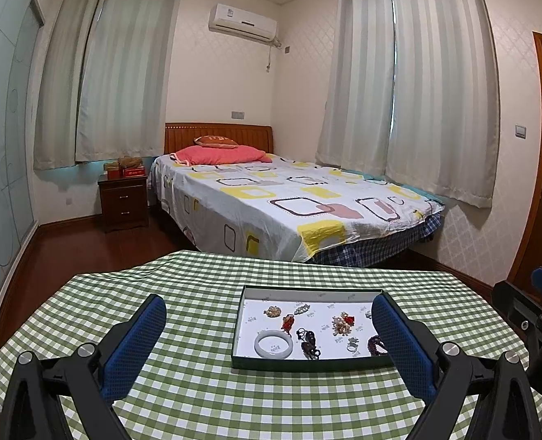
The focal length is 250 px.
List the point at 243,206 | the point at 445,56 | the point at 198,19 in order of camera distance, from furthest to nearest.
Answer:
the point at 198,19 > the point at 445,56 > the point at 243,206

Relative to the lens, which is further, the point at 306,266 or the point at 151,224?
the point at 151,224

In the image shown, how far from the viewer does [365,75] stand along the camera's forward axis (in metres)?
1.869

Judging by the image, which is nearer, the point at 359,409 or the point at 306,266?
the point at 359,409

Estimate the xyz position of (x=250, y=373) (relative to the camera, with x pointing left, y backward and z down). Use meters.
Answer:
(0.034, -0.354, 0.248)

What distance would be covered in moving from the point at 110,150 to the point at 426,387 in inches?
101.07

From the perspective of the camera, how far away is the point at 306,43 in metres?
2.436

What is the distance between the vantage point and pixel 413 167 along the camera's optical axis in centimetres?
168.7

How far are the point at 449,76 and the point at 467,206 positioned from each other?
971mm

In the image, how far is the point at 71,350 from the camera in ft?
1.010

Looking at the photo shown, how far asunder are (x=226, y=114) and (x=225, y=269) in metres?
2.505

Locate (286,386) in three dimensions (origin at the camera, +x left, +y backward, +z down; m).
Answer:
(-0.025, -0.332, 0.260)

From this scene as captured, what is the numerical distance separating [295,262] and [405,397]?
0.521 m

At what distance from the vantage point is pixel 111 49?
160.9 centimetres

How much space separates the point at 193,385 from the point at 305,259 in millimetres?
523

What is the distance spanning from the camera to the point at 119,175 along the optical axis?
1.974 metres

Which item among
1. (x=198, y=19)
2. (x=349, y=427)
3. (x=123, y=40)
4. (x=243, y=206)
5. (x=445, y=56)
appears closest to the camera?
(x=349, y=427)

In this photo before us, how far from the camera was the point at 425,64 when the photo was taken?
140.2cm

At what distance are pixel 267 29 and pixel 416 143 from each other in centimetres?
228.8

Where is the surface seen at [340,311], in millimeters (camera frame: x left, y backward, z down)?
(-153, -519, 202)

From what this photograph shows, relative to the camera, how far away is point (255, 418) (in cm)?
27.2

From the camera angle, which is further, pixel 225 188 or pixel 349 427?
pixel 225 188

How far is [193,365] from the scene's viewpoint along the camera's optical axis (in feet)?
1.164
